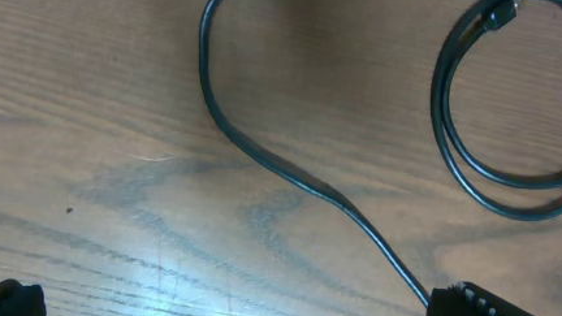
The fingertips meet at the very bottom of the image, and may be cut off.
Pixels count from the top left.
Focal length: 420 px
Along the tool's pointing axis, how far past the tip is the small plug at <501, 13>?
23.5 centimeters forward.
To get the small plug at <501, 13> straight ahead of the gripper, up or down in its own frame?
Up.
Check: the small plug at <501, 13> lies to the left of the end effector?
No.
